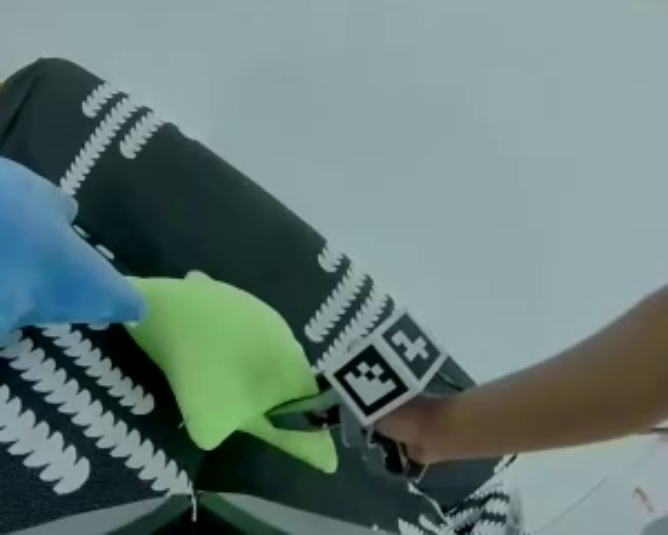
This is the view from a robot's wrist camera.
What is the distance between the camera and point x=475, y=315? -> 85.0 cm
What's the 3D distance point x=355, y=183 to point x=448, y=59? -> 34.7 cm
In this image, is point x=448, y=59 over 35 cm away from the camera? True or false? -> True
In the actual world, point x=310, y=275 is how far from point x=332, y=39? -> 50.2 cm
